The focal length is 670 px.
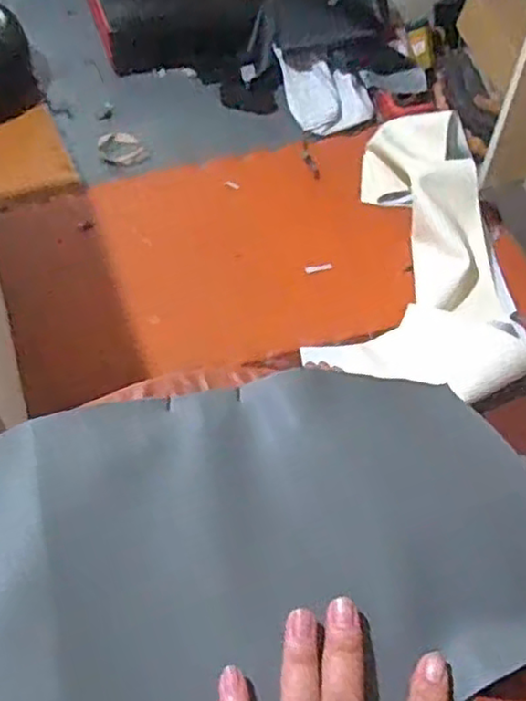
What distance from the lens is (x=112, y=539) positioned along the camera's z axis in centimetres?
35.2

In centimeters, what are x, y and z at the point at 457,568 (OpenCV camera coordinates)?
(11.1, 12.6, 37.8)

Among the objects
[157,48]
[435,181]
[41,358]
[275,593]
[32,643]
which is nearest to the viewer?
[32,643]

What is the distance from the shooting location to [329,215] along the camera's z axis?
1199 millimetres

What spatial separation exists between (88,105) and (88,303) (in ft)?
1.742

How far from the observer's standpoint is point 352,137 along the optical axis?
1340 mm

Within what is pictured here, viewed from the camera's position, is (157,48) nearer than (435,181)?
No

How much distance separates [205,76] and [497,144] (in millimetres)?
609

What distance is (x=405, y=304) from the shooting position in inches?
42.32

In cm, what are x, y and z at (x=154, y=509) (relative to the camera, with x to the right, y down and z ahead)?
(-6.1, 8.9, 36.6)

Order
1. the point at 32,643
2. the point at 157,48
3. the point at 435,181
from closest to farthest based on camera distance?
the point at 32,643, the point at 435,181, the point at 157,48

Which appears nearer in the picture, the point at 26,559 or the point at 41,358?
the point at 26,559

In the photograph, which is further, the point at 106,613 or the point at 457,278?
the point at 457,278

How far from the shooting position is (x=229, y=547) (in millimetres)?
368

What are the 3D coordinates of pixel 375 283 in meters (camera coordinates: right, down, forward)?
(0.183, -0.106, 1.107)

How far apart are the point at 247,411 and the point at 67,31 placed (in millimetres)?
1358

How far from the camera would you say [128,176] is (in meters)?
1.248

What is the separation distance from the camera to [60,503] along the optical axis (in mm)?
358

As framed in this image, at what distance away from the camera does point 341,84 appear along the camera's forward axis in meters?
1.353

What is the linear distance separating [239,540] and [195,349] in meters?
0.672

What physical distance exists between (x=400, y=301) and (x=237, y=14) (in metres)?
0.757

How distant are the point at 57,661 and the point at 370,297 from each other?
33.75 inches

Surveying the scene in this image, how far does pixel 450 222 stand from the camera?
1.087 m
